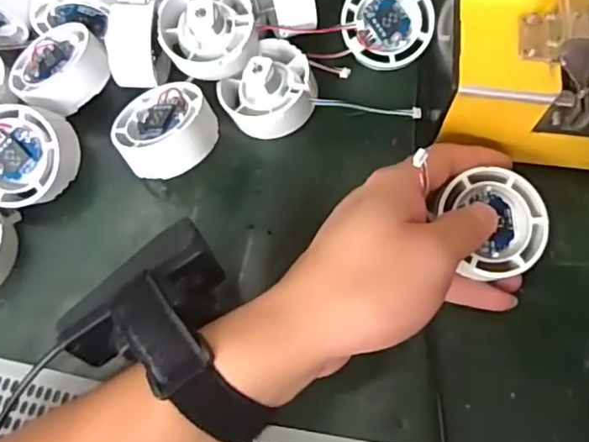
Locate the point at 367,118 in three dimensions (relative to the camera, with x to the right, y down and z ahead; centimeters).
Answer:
(4.4, -6.3, 35.6)

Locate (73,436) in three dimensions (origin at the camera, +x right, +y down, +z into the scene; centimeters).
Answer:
(-8.6, 8.2, 25.2)

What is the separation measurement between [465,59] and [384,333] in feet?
0.44

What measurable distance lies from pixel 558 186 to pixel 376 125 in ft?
0.36

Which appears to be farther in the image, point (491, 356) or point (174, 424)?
point (491, 356)

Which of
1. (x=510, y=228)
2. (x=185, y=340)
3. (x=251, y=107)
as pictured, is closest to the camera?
(x=185, y=340)

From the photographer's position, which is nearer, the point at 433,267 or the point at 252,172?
the point at 433,267

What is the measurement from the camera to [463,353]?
1.031 ft

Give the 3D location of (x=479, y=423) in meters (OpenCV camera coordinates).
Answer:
(0.090, 0.096, 0.307)

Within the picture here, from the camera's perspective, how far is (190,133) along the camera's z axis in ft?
1.03

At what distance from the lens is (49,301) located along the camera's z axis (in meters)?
0.34

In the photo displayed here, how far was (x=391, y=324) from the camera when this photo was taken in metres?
0.25

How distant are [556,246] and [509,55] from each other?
0.375 ft

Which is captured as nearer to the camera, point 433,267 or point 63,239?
point 433,267

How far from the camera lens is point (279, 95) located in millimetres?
339

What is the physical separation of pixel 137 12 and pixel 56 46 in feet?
0.19

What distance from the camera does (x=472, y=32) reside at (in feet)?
0.92

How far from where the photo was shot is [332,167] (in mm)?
354

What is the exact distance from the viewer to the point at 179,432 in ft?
0.80

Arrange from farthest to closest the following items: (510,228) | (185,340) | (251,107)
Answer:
(251,107)
(510,228)
(185,340)

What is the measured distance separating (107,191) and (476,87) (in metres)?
0.21

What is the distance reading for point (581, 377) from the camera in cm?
31.1

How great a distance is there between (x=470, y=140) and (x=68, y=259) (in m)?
0.23
